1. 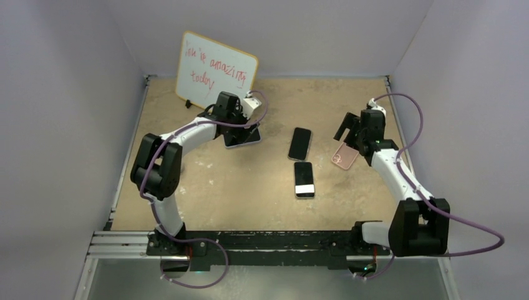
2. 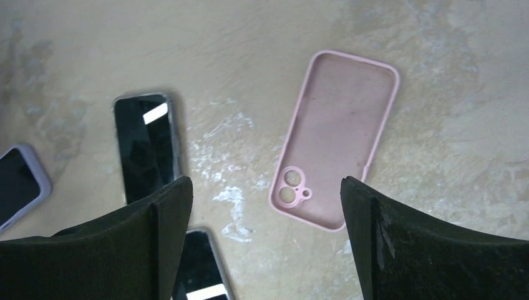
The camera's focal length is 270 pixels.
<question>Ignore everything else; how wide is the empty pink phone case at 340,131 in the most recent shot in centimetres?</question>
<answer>Best guess: 7.9 centimeters.</answer>
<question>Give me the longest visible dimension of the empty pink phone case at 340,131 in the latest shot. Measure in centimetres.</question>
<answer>I'd say 15.7 centimeters.</answer>
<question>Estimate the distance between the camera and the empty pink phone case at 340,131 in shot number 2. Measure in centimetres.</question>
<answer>24.3 centimeters or so.</answer>
